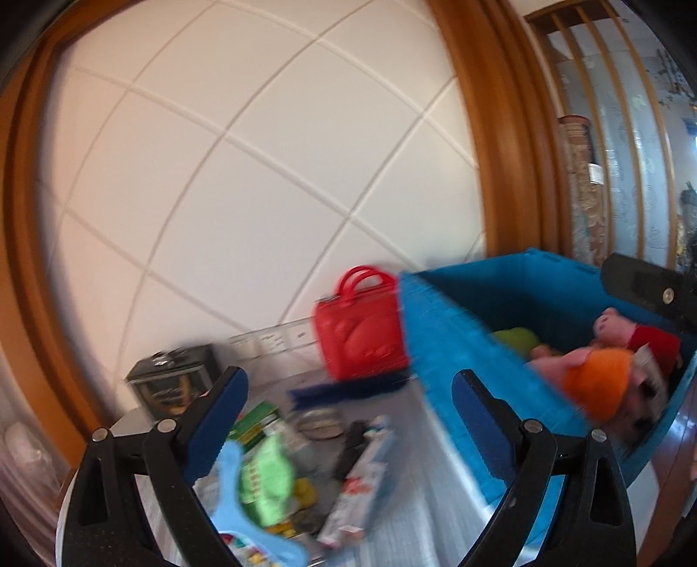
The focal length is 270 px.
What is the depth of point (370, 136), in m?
0.656
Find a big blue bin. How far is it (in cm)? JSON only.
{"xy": [555, 296], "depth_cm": 50.6}
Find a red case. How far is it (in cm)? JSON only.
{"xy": [356, 323], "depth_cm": 62.6}
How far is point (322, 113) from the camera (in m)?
0.604
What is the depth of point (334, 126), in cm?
62.3
